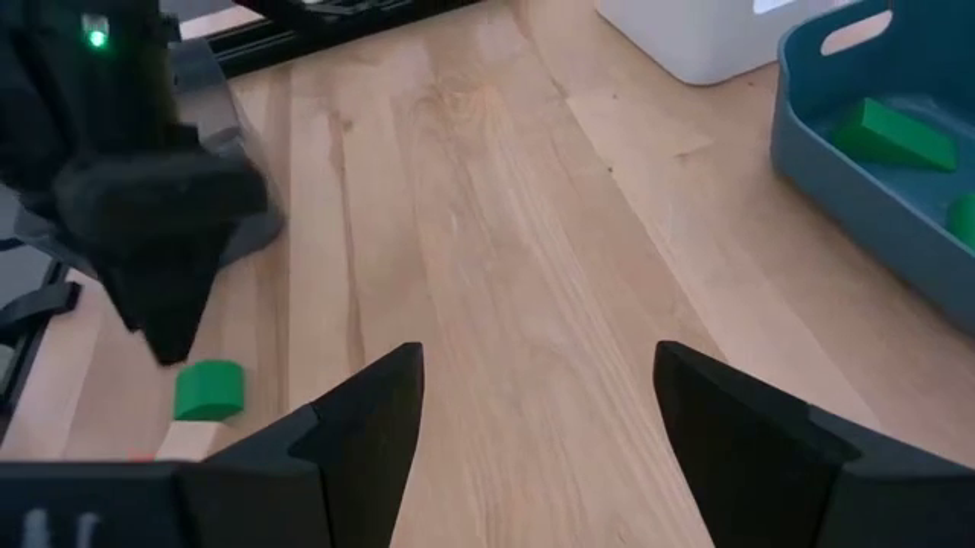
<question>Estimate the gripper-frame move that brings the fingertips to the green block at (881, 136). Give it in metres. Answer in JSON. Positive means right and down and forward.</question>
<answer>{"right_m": 0.220, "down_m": -0.032, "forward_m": 0.204}</answer>
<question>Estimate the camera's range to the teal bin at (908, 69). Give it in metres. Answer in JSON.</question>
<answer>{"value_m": 0.307}</answer>
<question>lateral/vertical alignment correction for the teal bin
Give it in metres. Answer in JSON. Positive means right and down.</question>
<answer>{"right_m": 0.252, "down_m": -0.070}</answer>
